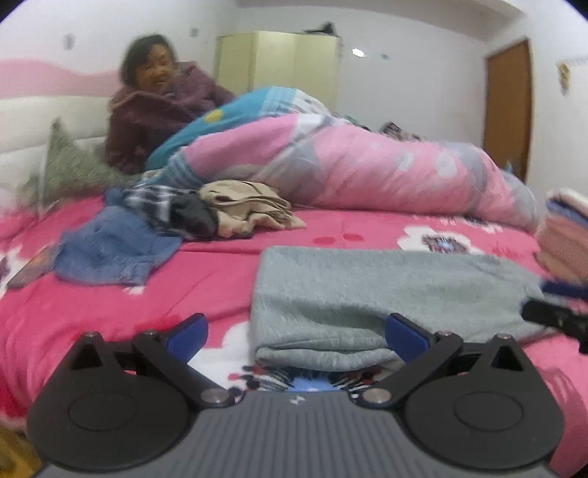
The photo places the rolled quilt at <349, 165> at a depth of 0.70 metres.
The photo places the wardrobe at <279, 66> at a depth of 1.92 metres.
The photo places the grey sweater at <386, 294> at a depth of 0.32 metres.
